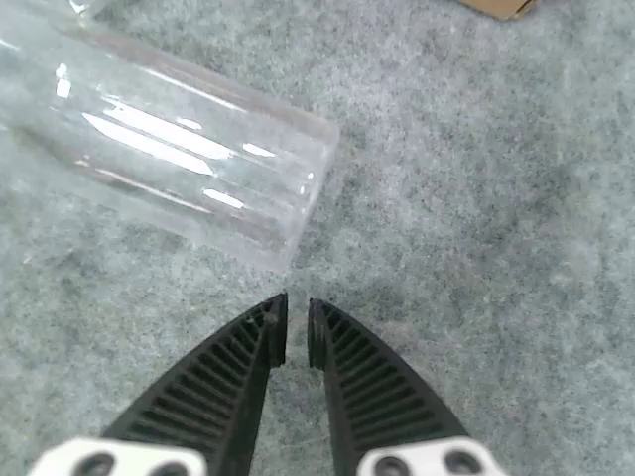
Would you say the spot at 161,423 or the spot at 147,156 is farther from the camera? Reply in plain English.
I think the spot at 147,156.
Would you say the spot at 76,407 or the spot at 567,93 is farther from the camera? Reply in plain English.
I think the spot at 567,93.
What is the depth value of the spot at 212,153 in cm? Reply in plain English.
The camera is 14.4 cm from the spot at 212,153.
